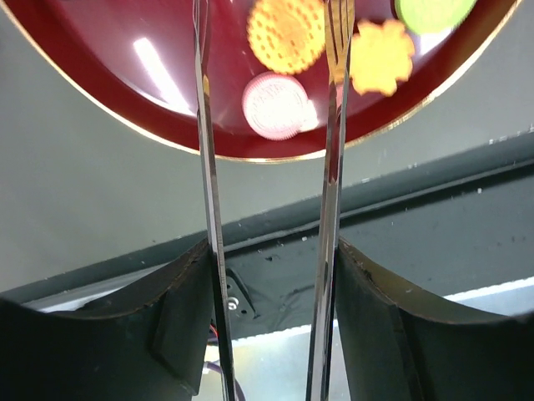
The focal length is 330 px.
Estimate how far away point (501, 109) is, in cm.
22.8
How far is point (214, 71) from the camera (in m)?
0.217
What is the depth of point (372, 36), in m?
0.190
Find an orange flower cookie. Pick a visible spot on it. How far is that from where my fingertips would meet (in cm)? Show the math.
Where the fingertips would meet: at (273, 243), depth ≈ 14.9 cm
Orange flower cookie: at (382, 50), depth ≈ 19.4 cm
Forward = object depth − fingertip depth = 19.4 − 14.9 = 4.5 cm
Right of the fingertips ≈ 6.6 cm
Down from the fingertips ≈ -10.9 cm
Total distance = √(forward² + right² + down²) = √(4.5² + 6.6² + (-10.9)²) = 13.5 cm
